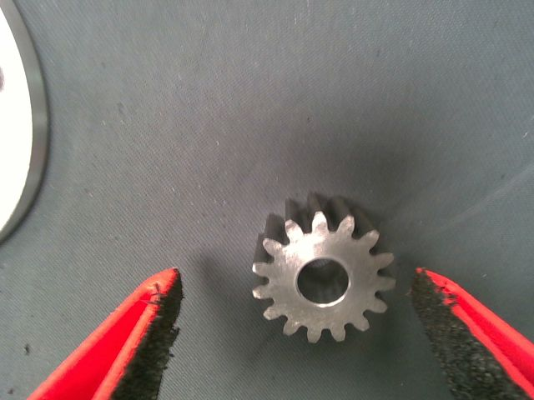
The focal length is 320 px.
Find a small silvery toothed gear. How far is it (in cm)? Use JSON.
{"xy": [321, 268], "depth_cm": 10.9}
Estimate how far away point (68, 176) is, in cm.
11.1
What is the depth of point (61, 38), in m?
0.101
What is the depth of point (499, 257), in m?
0.114
